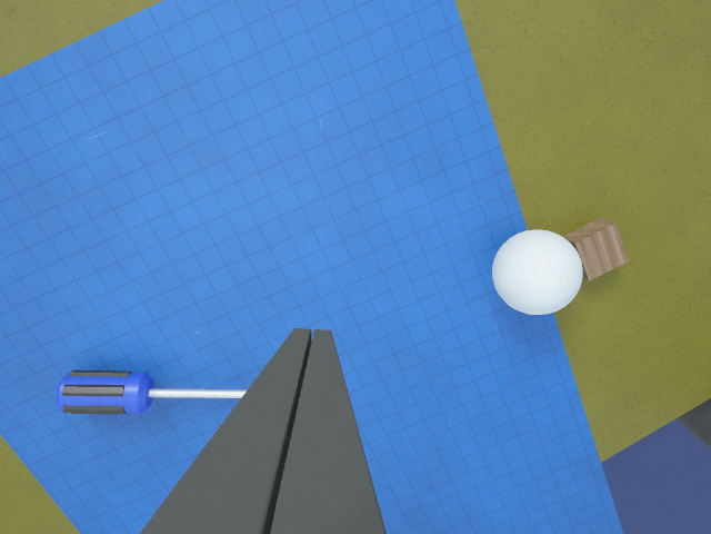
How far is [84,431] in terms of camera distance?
28.2 cm

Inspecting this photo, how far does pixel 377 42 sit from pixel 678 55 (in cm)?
14.9

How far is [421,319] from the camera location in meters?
0.276

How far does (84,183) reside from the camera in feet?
0.788

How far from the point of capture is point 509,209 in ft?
0.854

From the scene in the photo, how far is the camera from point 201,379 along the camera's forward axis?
0.278m

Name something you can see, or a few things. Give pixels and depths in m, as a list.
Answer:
- ball (537, 272): 0.229 m
- block (598, 247): 0.256 m
- screwdriver (121, 392): 0.253 m

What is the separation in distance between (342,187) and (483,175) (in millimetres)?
73

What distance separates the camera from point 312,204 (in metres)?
0.252

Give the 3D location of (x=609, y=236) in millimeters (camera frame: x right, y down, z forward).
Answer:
(131, -16, 255)

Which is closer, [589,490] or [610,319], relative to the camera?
[610,319]

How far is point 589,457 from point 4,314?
350mm

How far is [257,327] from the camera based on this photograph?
0.270m

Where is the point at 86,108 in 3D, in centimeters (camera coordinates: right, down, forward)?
(-12.5, -7.4, 23.0)

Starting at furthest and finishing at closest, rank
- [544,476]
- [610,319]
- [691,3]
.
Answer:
[544,476], [610,319], [691,3]

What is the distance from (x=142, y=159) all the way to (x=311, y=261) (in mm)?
96

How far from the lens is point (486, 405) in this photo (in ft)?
0.974

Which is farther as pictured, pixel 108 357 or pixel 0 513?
pixel 0 513
